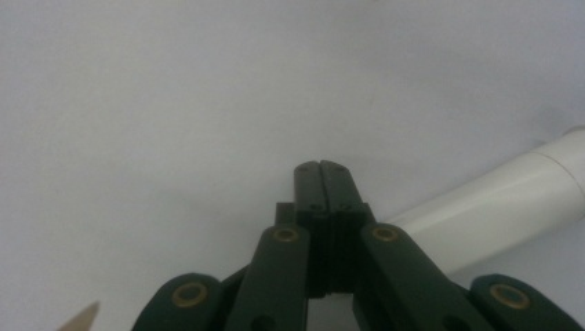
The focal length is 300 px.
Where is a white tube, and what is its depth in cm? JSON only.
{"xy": [497, 200], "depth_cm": 11.0}
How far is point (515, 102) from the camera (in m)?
0.113
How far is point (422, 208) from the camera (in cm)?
10.5
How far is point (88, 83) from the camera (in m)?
0.134
